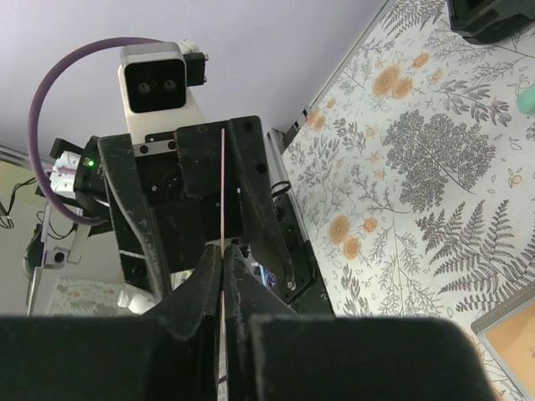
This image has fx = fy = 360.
tcp to the gold VIP card @ <526, 330> along the approach axis, how far

0.014m

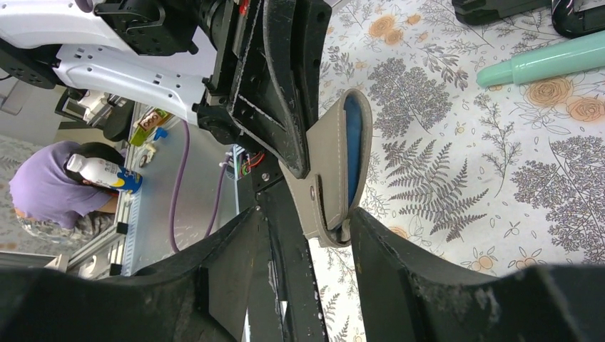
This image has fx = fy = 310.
tcp to the card holder @ <320, 192> along the approach axis, how far

0.046m

